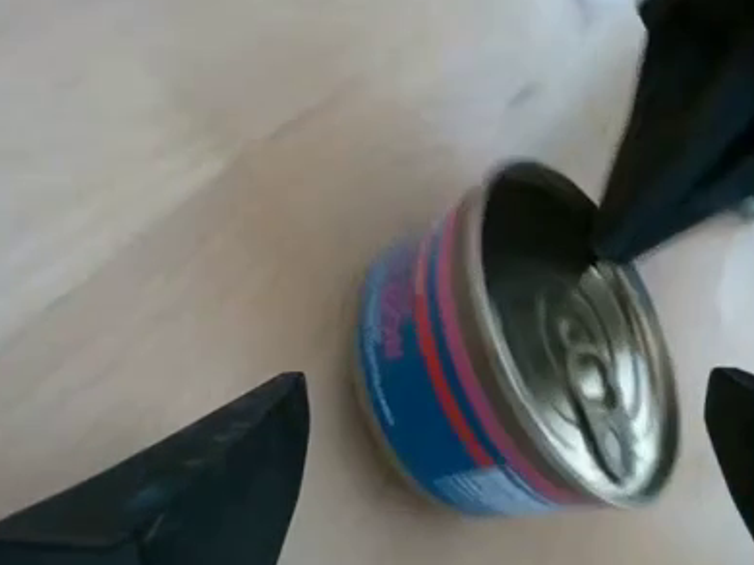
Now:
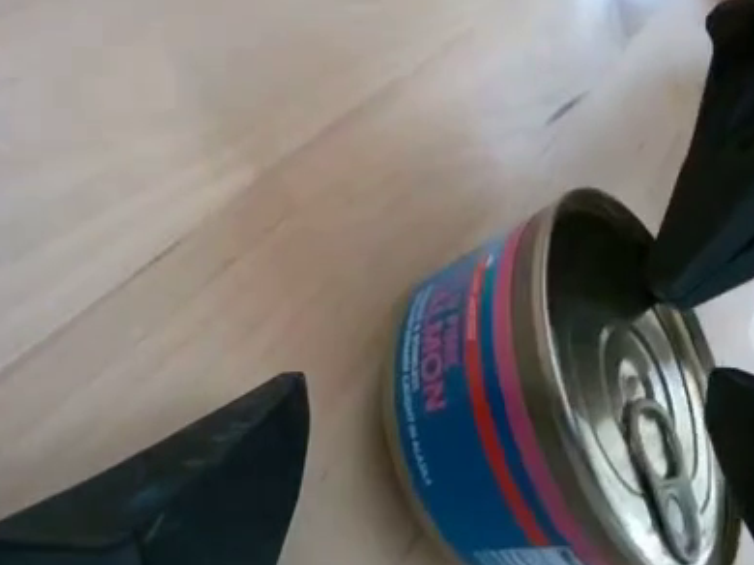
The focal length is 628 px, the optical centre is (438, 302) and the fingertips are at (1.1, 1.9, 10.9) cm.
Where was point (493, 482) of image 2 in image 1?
[448, 418]
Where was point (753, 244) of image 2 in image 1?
[682, 205]
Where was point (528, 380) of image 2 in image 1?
[469, 335]
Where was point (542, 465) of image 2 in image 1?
[486, 407]
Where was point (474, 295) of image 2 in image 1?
[421, 263]
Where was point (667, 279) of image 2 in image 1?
[604, 238]
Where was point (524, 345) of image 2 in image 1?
[464, 306]
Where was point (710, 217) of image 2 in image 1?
[638, 182]
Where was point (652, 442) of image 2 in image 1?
[590, 381]
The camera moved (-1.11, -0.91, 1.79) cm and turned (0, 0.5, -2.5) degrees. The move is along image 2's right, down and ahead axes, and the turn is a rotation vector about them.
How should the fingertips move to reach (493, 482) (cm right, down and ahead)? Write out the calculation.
Same point in image 1: (448, 418)
Lens distortion: small
Without the rotation = (448, 418) rotated by (0, -0.5, 2.5) degrees = (437, 418)
Parallax in y = 418 - 482 = -64 px
Pixels from centre = 418 - 302 = 116 px
Depth = (focal length × move down - pixels from centre × move ahead) / parallax = (628 × (-0.91) - 116 × 1.79) / (-64) = (-571.48 - 207.64) / (-64) = -779.12 / (-64) = 12.2 cm
Right of the camera = (x - centre x) × depth / focal length = (493 - 438) × 12.2 / 628 = 1.1 cm
Down from the camera = (y - centre y) × depth / focal length = (482 - 302) × 12.2 / 628 = 3.5 cm
From the fingertips = (right, down, depth) - fingertips = (1.1, 3.5, 12.2) - (1.1, 1.9, 10.9) = (0.0, 1.6, 1.3) cm
Between the fingers? no
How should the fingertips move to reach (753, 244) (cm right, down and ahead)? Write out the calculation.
Same point in image 1: (682, 205)
Lens distortion: small
Without the rotation = (682, 205) rotated by (0, -0.5, 2.5) degrees = (680, 216)
Parallax in x = 680 - 753 = -73 px
Pixels from centre = 680 - 438 = 242 px
Depth = (focal length × move right - pixels from centre × move ahead) / parallax = (628 × (-1.11) - 242 × 1.79) / (-73) = (-697.08 - 433.18) / (-73) = -1130.26 / (-73) = 15.5 cm
Right of the camera = (x - centre x) × depth / focal length = (753 - 438) × 15.5 / 628 = 7.8 cm
Down from the camera = (y - centre y) × depth / focal length = (244 - 302) × 15.5 / 628 = -1.4 cm
From the fingertips = (right, down, depth) - fingertips = (7.8, -1.4, 15.5) - (1.1, 1.9, 10.9) = (6.7, -3.3, 4.6) cm
Between the fingers? no
